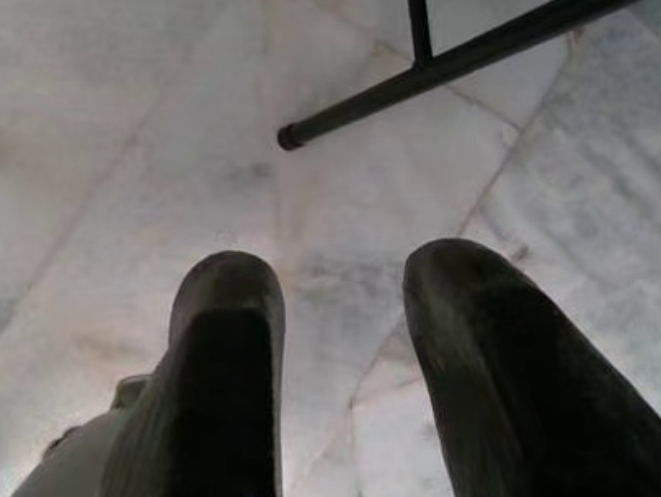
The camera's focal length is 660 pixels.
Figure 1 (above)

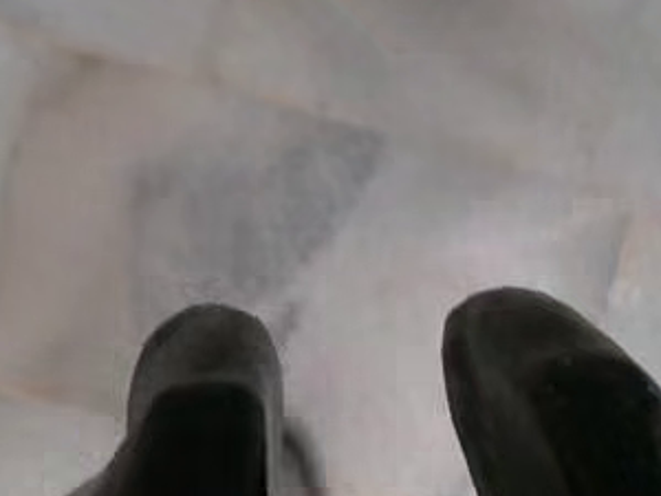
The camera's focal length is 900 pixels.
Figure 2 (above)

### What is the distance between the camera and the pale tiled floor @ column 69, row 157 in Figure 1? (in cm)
Maybe 62.3 cm.

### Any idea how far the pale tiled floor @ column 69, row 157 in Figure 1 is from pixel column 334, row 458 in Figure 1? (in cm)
Approximately 39.5 cm.

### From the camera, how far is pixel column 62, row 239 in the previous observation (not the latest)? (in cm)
I'd say 62.0 cm.

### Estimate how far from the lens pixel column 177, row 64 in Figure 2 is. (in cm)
Somewhere near 66.3 cm.

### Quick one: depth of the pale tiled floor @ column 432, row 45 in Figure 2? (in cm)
Roughly 66.8 cm.

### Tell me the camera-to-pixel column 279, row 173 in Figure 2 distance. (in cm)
Around 65.9 cm.

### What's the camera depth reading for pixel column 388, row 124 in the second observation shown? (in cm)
That's 66.3 cm.

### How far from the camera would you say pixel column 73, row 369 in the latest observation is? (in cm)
Approximately 64.0 cm.

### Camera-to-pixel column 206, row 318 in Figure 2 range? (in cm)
It's roughly 9.7 cm from the lens.

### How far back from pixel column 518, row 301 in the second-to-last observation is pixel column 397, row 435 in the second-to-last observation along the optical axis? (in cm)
Roughly 58.3 cm farther from the camera.

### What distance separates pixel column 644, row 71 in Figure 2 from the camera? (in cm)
It's 66.6 cm away.

